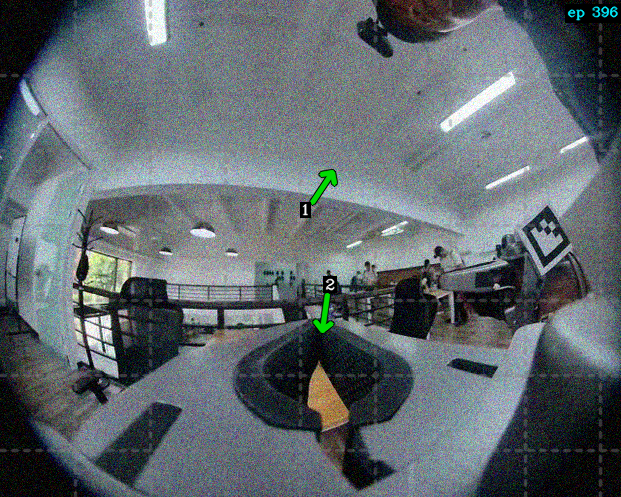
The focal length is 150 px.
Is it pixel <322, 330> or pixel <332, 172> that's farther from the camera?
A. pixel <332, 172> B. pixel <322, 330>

A

